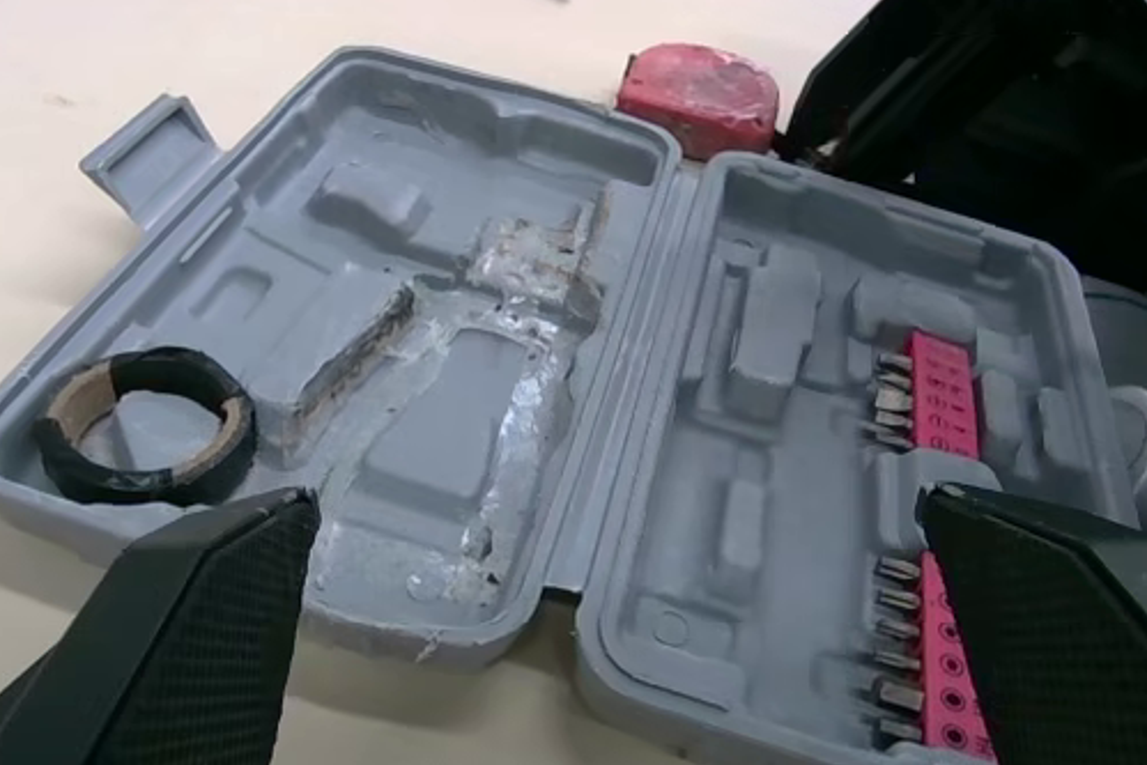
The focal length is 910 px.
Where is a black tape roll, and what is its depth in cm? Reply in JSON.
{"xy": [178, 371], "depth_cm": 19.7}
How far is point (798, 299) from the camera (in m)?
0.243
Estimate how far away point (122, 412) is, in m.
0.192
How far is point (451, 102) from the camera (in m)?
0.295
